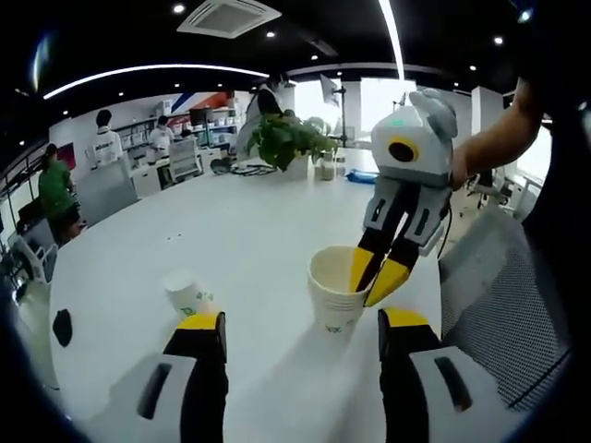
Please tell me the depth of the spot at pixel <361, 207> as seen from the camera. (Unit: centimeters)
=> 58.2 cm
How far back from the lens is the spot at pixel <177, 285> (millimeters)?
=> 195 mm
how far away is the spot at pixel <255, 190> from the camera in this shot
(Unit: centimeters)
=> 74.7 cm
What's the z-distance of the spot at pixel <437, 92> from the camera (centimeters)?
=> 11.3 cm
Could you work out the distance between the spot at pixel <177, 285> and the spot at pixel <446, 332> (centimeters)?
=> 38.7 cm
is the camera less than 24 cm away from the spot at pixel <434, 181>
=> yes
